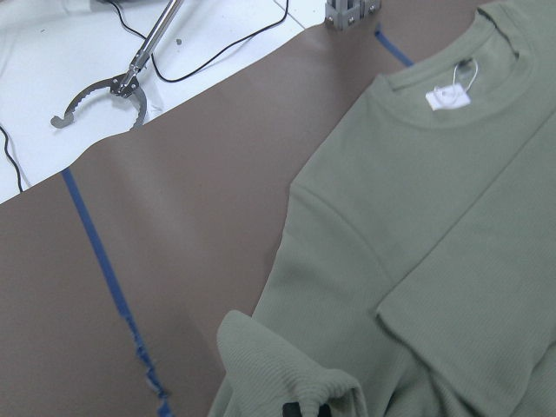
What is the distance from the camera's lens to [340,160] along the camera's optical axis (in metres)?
0.42

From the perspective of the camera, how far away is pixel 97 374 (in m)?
0.35

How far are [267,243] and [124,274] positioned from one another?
0.467ft

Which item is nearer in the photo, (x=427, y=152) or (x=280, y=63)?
(x=427, y=152)

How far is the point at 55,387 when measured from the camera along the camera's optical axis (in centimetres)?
35.4

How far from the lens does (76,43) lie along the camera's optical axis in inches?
28.62

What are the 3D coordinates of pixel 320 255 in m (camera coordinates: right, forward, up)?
(0.039, 0.378, -0.042)

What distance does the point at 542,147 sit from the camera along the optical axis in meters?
0.40

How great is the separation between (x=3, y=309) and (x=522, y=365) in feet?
1.53

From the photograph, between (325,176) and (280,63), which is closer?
(325,176)

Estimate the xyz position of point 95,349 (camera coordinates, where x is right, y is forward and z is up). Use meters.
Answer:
(-0.166, 0.366, -0.126)

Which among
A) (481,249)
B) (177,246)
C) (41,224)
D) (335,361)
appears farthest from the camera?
(41,224)

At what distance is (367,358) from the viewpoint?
1.095 ft

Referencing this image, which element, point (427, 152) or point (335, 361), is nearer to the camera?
point (335, 361)

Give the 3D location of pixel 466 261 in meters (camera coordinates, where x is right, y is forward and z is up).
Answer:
(0.165, 0.356, -0.045)

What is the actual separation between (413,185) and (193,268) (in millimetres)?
230

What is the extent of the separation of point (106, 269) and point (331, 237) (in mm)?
223

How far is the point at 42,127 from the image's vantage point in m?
0.65

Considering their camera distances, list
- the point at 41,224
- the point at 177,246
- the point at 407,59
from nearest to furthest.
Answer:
the point at 177,246 → the point at 41,224 → the point at 407,59

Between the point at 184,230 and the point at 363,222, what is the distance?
178 mm

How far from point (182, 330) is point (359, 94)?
0.32m

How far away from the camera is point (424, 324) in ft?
1.10

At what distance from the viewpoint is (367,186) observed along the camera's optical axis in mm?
405
